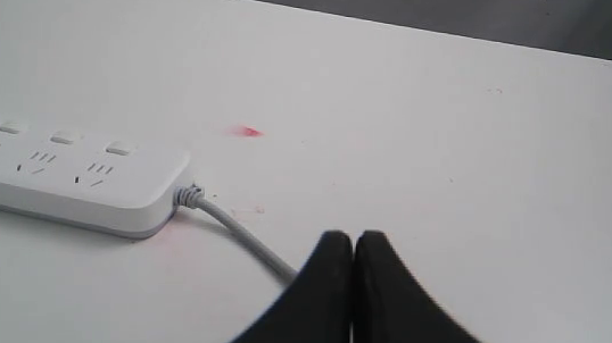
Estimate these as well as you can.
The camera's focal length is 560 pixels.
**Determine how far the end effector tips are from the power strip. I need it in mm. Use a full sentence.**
The distance from the fingertips to the power strip is 298 mm.

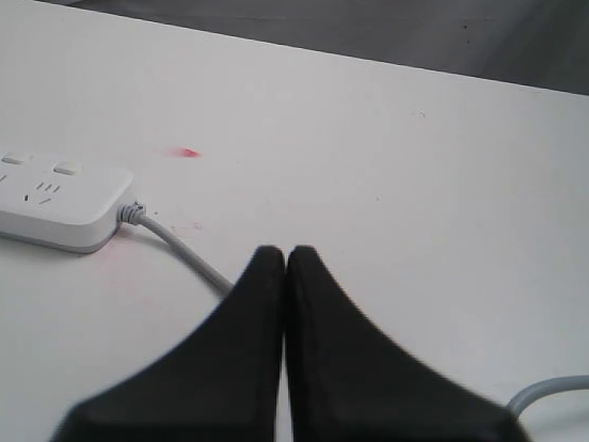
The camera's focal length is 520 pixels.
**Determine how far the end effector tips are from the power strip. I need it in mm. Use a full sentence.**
The distance from the fingertips to the power strip is 294 mm.

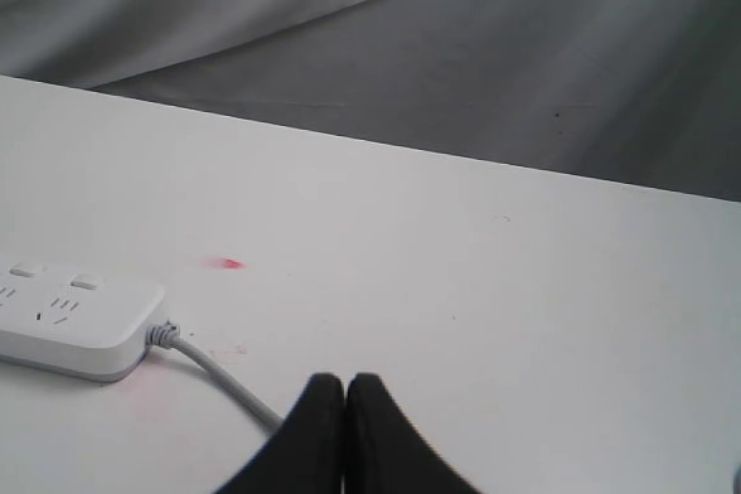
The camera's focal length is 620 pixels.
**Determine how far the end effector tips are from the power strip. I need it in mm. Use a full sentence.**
The distance from the fingertips to the power strip is 294 mm.

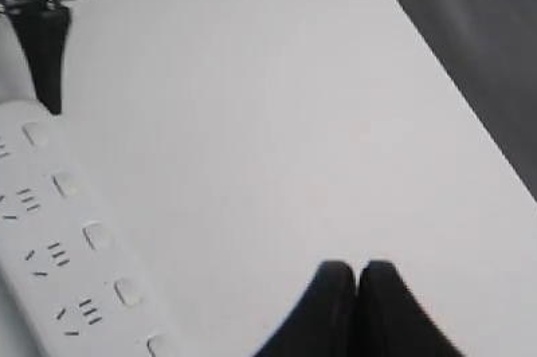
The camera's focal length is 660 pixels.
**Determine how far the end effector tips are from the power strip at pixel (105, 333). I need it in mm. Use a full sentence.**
The distance from the fingertips to the power strip is 331 mm.

